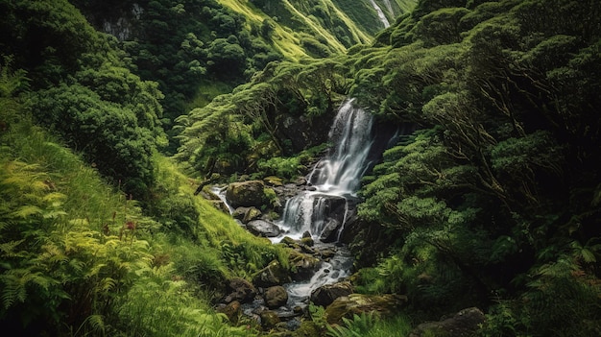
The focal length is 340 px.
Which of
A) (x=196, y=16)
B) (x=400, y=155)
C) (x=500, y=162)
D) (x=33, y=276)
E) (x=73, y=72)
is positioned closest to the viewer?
(x=33, y=276)

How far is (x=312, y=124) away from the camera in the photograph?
3694 cm

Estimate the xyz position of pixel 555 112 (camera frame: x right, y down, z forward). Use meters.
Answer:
(7.56, -1.65, 10.02)

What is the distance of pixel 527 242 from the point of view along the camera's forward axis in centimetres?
973

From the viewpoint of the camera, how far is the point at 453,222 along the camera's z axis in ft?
32.9

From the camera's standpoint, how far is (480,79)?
10969 millimetres

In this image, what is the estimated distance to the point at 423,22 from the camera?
2005cm

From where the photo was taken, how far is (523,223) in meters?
9.34

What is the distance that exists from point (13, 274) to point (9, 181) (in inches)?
47.6

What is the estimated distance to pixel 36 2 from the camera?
10.1 meters

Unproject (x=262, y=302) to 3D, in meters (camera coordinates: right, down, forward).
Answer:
(-1.60, 5.68, 14.27)

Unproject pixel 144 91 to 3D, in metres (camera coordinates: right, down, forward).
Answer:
(-5.93, -2.92, 12.84)

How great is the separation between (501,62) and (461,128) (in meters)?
2.47

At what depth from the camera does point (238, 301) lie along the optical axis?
526 inches

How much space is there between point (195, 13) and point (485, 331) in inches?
2984

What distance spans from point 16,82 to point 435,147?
41.2ft

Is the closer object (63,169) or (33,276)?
(33,276)

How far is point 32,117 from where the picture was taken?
341 inches

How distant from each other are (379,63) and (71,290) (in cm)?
2565

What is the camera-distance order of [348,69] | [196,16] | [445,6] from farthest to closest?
[196,16] → [348,69] → [445,6]

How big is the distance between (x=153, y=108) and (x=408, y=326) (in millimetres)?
11977

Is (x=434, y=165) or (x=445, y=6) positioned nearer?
(x=434, y=165)
